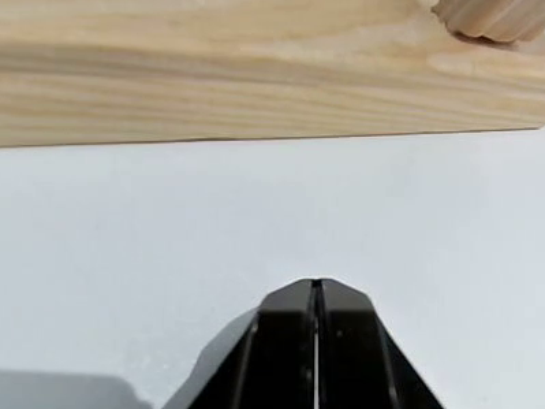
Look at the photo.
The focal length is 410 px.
[INFO] closer one (the surface at (443, 41), the surface at (96, 255)): the surface at (96, 255)
[INFO] closer one (the surface at (260, 296), the surface at (413, 86)): the surface at (260, 296)
[INFO] closer one (the surface at (471, 70), the surface at (209, 271)): the surface at (209, 271)
[INFO] point-to-point distance the surface at (443, 41)–the surface at (471, 70): 0.6 in
